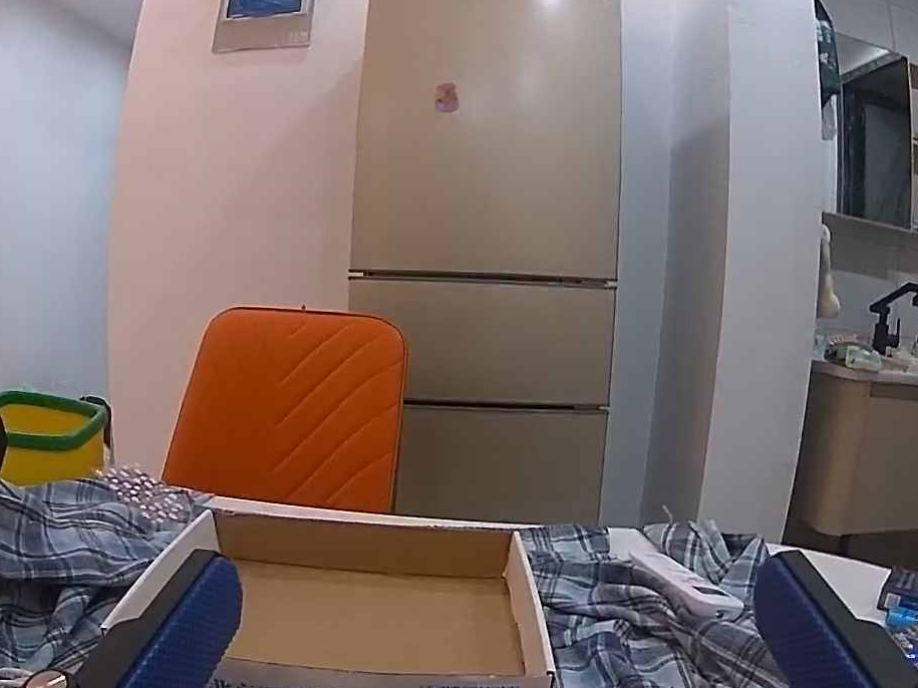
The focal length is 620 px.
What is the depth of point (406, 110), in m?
1.095
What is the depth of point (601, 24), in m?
1.076
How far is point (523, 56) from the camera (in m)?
1.083
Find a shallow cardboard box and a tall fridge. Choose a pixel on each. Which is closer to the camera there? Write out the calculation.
Shallow cardboard box: pixel (401, 611), depth ≈ 39.1 cm
Tall fridge: pixel (491, 81), depth ≈ 108.9 cm
Comparison: 39.1 < 108.9
Closer to the camera: shallow cardboard box
